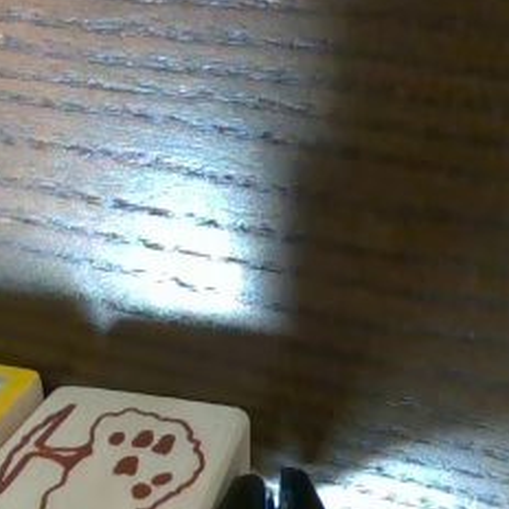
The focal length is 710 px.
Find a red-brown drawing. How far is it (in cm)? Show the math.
Pixel: (139, 461)
Edge pixels: (7, 458), (202, 471)
Apparent size = √((202 − 7)² + (471 − 458)²) = 195 px
Physical size ≈ 2.6 cm
Distance = focal length × physical size ÷ apparent size = 710 × 2.6 ÷ 195 = 9.5 cm
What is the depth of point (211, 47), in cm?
8.1
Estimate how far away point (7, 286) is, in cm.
10.0
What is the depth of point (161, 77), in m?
0.084
